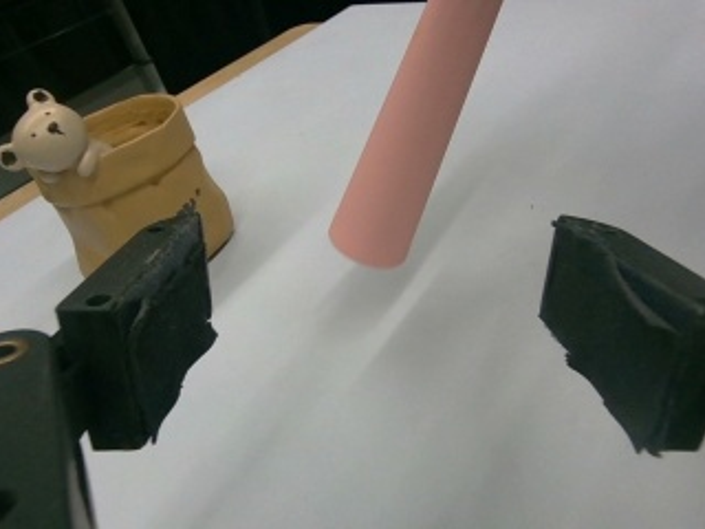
[request] Distance of point (78,58) from the lens in inches? Roughly is fine. Write numbers in words.
[reply] Sixty-two inches
[request] From this vantage point, how far off is point (483,80) in inches? Roughly is fine. Write numbers in words.
[reply] Fourteen inches
[request] As seen in the photo, which lies farther from the camera: point (487,305) or point (505,89)?
[reply] Point (505,89)
